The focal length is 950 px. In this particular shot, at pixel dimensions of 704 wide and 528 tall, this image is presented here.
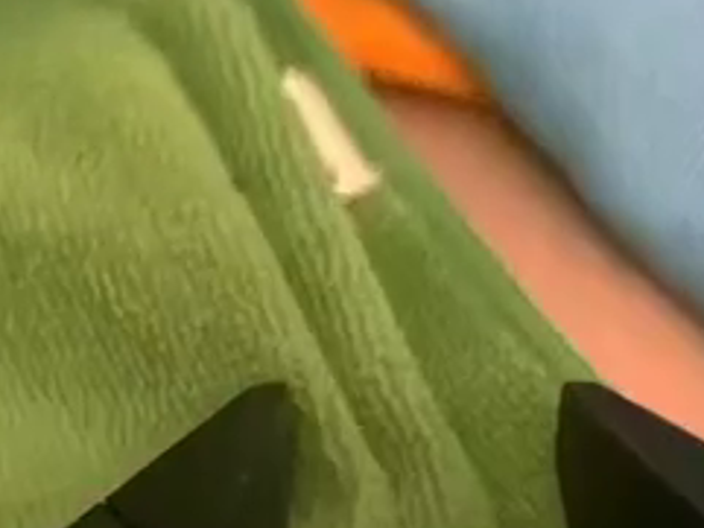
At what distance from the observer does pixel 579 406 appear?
4.00 inches

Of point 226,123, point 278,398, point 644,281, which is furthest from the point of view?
point 644,281

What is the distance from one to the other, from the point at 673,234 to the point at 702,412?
29mm

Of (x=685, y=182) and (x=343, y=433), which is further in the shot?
(x=685, y=182)

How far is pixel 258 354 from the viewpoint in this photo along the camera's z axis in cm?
11.4

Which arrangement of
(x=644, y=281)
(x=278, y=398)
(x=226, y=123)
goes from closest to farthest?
(x=278, y=398) < (x=226, y=123) < (x=644, y=281)

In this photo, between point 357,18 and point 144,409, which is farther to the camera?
point 357,18

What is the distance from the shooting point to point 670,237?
155 millimetres

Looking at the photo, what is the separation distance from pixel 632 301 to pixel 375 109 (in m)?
0.05

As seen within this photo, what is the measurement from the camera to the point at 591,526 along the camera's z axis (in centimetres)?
9.7

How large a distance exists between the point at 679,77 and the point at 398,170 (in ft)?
0.20

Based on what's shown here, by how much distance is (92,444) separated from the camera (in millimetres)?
114

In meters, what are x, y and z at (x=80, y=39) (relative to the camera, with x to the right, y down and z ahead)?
(-0.035, -0.029, 0.124)

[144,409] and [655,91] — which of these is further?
[655,91]

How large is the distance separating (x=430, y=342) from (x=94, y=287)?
0.142ft

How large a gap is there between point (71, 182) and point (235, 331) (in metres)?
0.03

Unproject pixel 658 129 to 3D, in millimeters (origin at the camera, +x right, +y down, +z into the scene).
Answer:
(52, -23, 160)

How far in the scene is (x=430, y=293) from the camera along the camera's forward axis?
5.03 inches

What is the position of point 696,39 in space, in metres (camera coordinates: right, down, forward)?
(0.061, -0.040, 0.168)

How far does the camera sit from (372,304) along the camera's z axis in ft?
0.39

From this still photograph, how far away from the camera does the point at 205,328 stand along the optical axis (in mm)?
114

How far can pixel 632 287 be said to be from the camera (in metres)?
0.16

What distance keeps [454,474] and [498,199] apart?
5.8 centimetres
